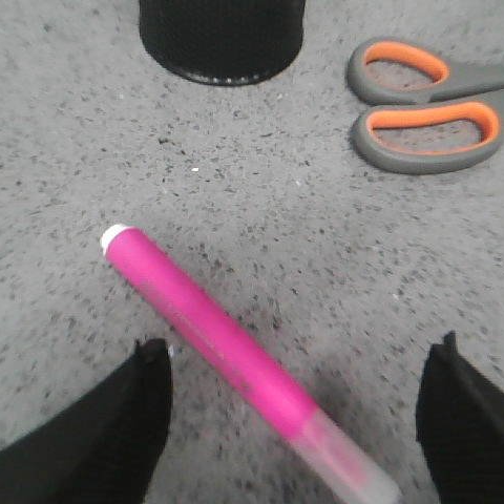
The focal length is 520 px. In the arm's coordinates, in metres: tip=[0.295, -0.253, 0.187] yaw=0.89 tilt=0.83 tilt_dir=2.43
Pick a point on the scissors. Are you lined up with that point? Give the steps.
Scissors: at (484, 95)
Going straight down, the gripper lands at: (286, 412)
Error right in the picture ≈ 0.090 m
Error up in the picture ≈ 0.148 m
Picture right, in the arm's axes = (cos(yaw), sin(yaw)) = (cos(0.89), sin(0.89)) = (0.629, 0.777)
Picture up, in the arm's axes = (-sin(yaw), cos(yaw)) = (-0.777, 0.629)
Move = error right × picture right + error up × picture up = 0.090 × (0.629, 0.777) + 0.148 × (-0.777, 0.629) = (-0.058, 0.163) m
New position = tip + move = (0.295, -0.253) + (-0.058, 0.163) = (0.237, -0.090) m
Length of the move = √((-0.058)² + 0.163²) = 0.173 m
Lined up (within 0.02 m)? 0.173 ≥ 0.02, so no
